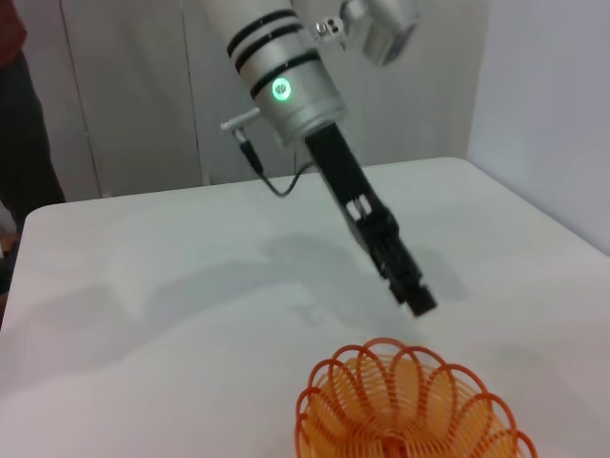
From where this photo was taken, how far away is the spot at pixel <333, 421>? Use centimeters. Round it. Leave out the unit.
39
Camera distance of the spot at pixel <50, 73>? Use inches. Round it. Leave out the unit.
77
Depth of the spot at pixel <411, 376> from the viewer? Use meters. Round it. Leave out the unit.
0.41
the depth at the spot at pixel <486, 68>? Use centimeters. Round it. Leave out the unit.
80
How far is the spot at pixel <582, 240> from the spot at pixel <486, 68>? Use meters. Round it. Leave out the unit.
0.28
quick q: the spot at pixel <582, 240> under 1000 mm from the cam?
yep
